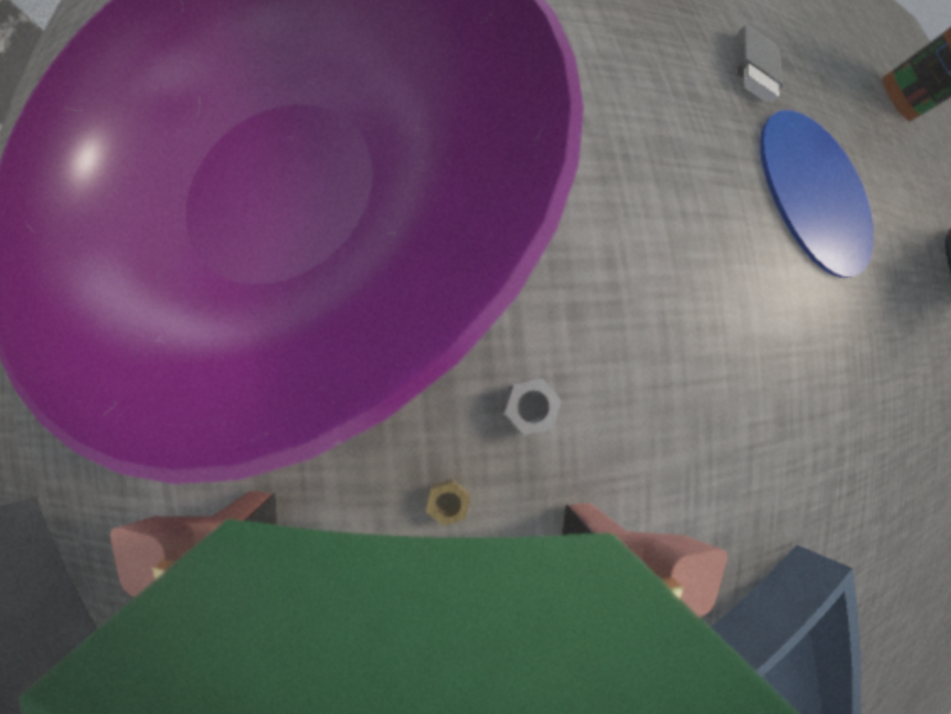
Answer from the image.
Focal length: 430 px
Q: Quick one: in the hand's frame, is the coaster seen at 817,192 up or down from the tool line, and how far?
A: 5.4 in up
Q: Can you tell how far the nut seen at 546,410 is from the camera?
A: 5.2 in
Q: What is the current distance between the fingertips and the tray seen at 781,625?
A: 5.9 in
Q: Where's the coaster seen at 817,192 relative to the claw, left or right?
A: right
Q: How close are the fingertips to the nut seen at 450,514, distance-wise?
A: 0.4 in
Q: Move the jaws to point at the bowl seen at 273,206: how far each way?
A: 2.1 in to the left / 4.3 in up
